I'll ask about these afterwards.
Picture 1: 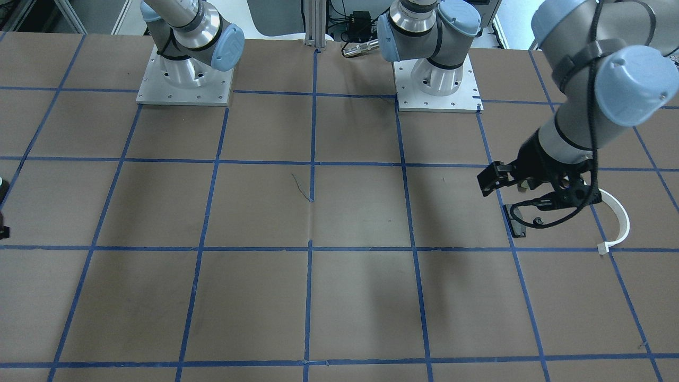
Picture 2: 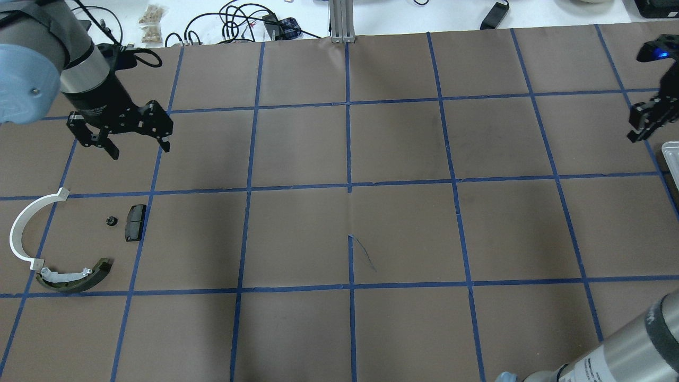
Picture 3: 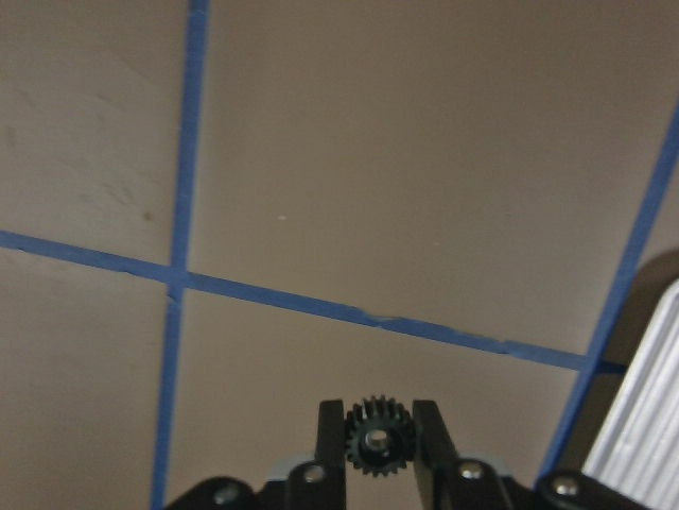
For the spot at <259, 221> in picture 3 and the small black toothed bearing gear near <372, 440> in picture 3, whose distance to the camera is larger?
the spot at <259, 221> in picture 3

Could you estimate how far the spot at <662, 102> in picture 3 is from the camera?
approx. 237 mm

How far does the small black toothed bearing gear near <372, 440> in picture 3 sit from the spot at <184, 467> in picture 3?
approx. 236 mm

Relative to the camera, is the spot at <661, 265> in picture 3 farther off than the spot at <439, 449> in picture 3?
yes

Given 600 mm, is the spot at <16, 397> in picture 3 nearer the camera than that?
yes

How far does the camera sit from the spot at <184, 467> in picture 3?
approx. 324 mm

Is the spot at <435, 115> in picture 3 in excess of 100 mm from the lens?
yes

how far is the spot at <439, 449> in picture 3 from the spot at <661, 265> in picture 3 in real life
approx. 205 mm

